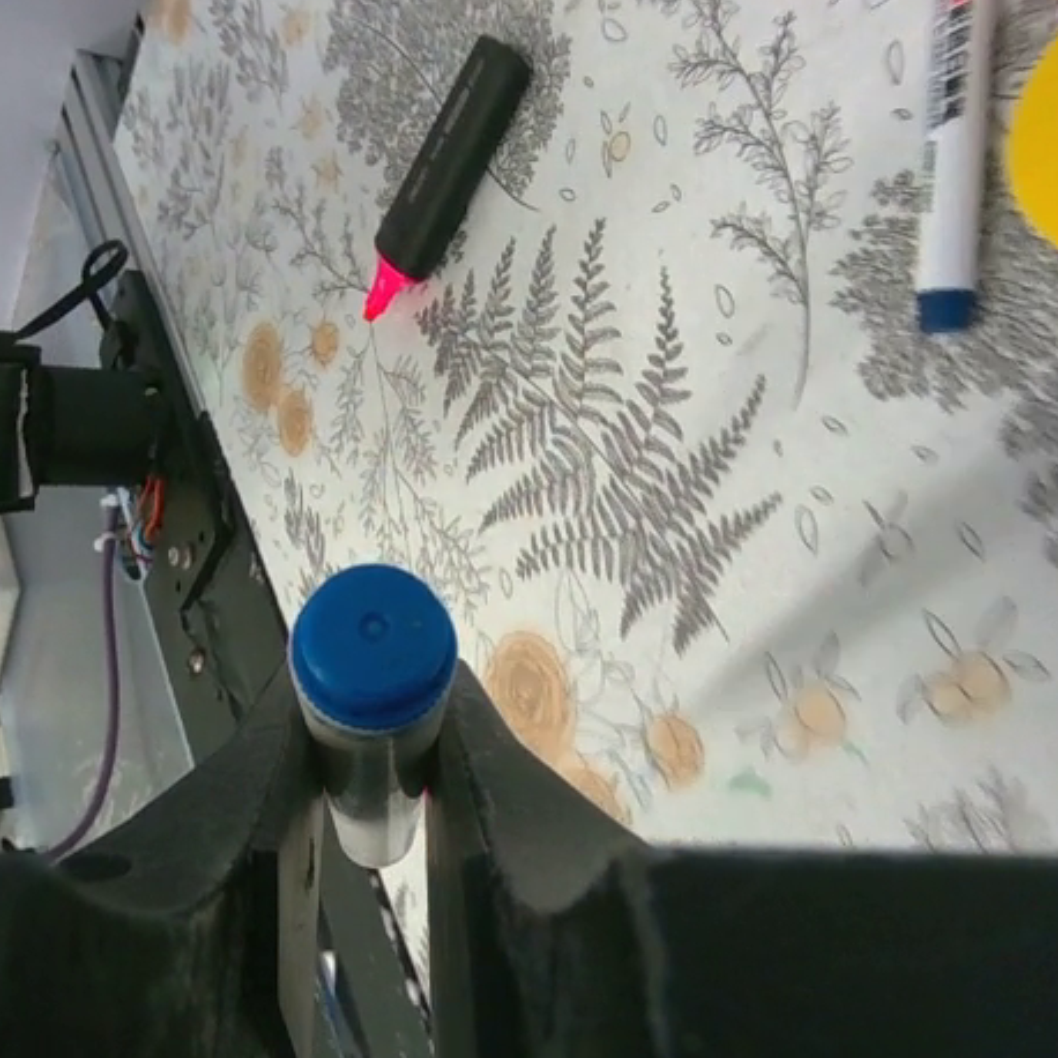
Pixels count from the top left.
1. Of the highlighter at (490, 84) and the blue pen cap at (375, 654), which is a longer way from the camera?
highlighter
